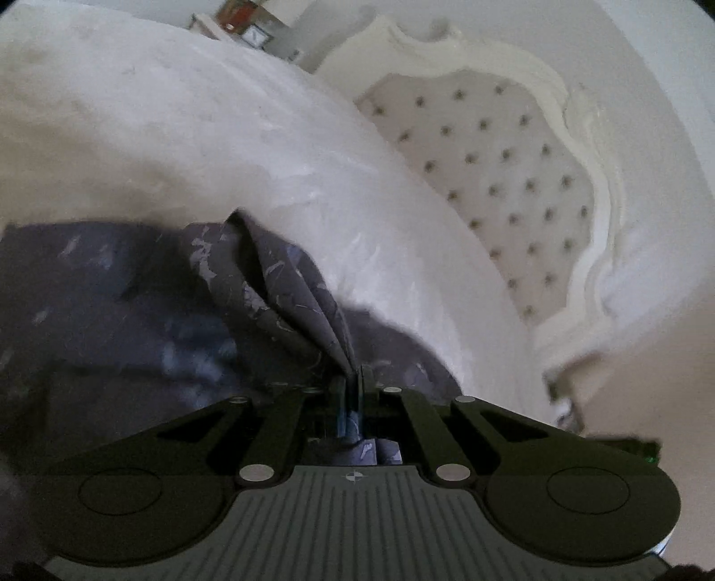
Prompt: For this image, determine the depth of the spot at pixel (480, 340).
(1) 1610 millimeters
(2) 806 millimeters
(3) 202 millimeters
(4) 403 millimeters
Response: 2

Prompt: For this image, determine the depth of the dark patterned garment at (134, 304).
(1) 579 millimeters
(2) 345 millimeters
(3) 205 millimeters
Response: 3

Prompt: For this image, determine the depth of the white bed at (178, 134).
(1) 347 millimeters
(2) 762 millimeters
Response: 1

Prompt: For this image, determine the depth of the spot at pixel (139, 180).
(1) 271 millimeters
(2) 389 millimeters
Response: 1

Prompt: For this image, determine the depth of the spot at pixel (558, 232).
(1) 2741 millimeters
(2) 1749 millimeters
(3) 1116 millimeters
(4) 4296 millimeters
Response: 3

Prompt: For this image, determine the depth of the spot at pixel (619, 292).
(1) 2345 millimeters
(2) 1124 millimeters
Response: 2

